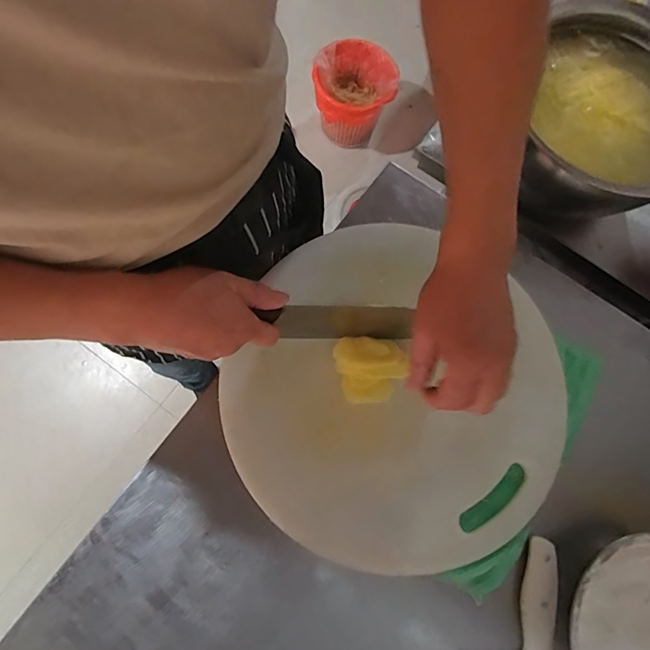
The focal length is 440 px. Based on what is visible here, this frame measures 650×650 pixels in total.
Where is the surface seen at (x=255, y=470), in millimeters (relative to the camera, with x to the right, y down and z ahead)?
(-71, 149, 450)

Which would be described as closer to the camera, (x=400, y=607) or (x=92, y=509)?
(x=400, y=607)

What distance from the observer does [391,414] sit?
45.2cm

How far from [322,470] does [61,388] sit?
3.828 feet

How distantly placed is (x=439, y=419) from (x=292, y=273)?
0.234 metres

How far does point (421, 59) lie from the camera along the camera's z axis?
1.789 m

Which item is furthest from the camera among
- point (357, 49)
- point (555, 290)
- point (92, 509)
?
point (357, 49)

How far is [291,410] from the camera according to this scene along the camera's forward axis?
462 mm

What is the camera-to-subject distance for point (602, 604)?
42.4cm

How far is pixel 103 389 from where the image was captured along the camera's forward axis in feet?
4.345

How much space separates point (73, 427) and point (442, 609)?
1174 mm

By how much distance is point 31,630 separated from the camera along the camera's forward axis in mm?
412

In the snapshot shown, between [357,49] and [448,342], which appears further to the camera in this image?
[357,49]

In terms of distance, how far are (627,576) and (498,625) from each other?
13.2 cm

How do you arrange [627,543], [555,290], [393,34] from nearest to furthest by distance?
[627,543]
[555,290]
[393,34]

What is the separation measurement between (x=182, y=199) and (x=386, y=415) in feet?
0.932

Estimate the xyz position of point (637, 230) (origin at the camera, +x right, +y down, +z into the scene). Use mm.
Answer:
(475, -144, 667)

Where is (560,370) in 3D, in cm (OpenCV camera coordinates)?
(26.1, 5.1, 48.7)

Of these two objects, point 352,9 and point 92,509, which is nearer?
point 92,509

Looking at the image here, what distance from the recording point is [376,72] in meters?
1.445

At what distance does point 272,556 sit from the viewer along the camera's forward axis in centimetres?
45.1

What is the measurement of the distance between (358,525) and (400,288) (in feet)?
0.845

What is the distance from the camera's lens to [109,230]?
29.4 centimetres
